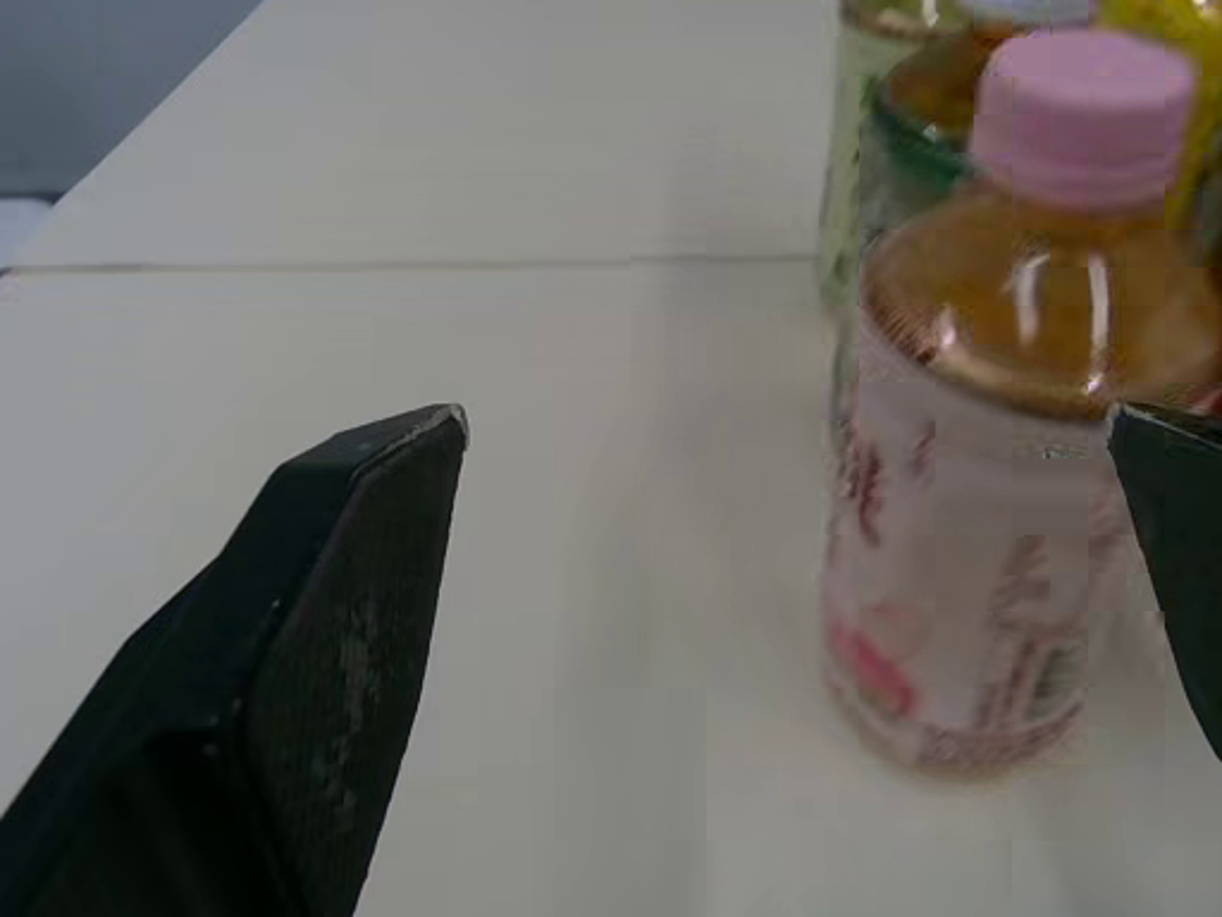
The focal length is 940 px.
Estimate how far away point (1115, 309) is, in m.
0.148
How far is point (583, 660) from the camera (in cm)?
22.8
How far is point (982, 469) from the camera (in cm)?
15.7
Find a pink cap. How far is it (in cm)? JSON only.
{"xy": [1079, 122], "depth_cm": 13.5}
